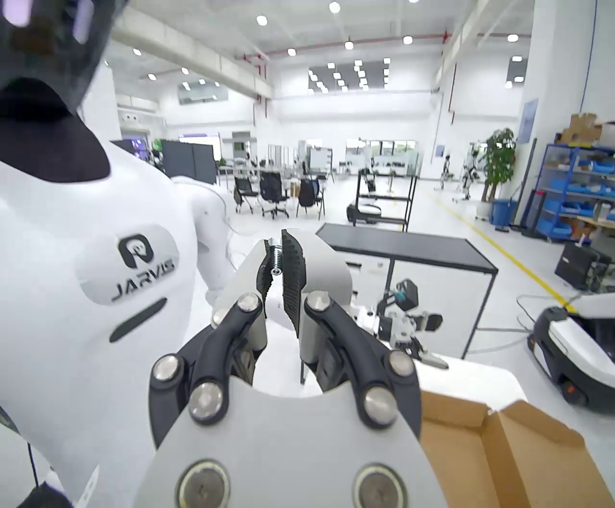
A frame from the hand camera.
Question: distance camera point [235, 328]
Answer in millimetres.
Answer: 78mm

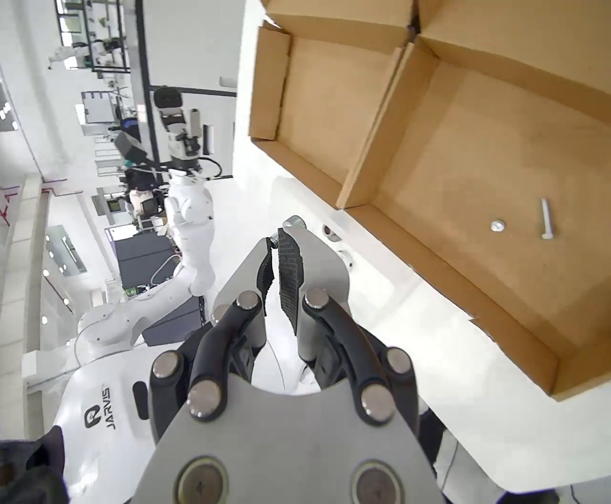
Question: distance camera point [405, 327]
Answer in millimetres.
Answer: 387mm

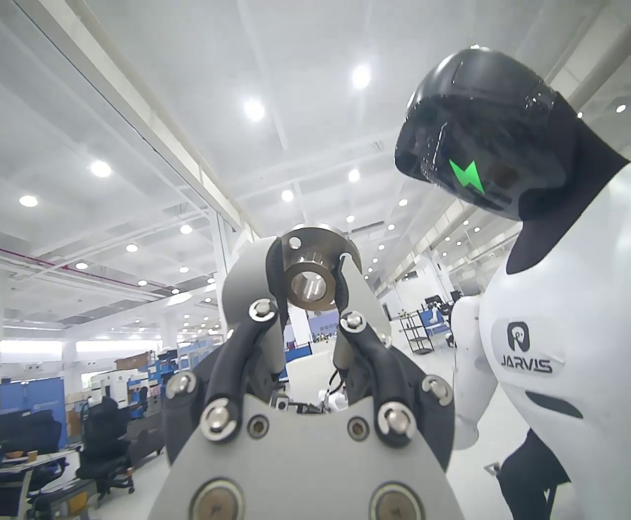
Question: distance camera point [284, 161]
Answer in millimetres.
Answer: 4925mm

